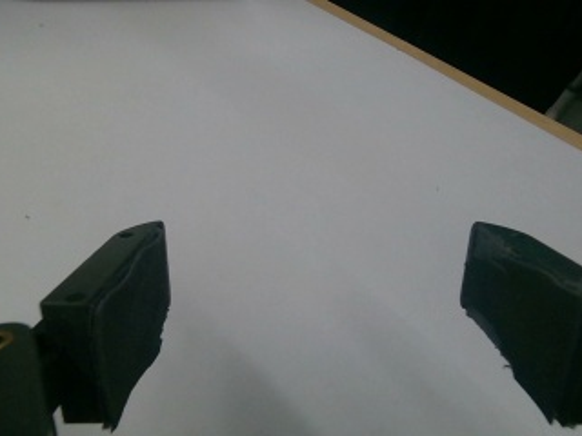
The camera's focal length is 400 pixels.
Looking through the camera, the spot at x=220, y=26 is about 35.0 cm away.
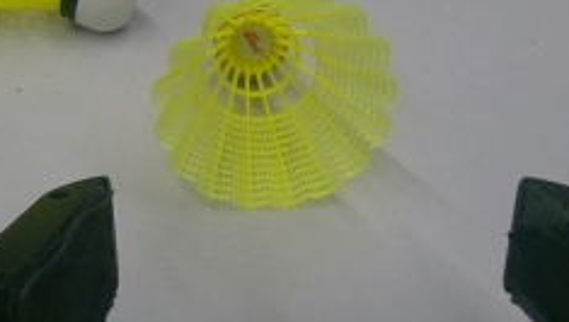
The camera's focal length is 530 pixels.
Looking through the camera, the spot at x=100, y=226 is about 8.4 cm away.
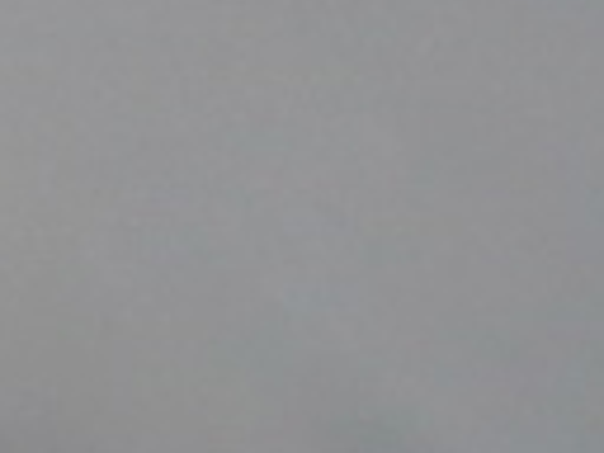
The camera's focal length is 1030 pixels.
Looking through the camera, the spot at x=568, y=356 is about 21.0 cm away.
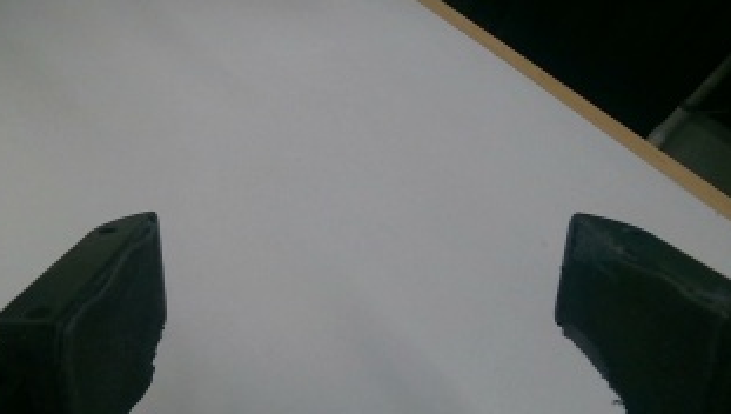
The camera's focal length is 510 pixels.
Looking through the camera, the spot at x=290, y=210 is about 21.9 cm away.
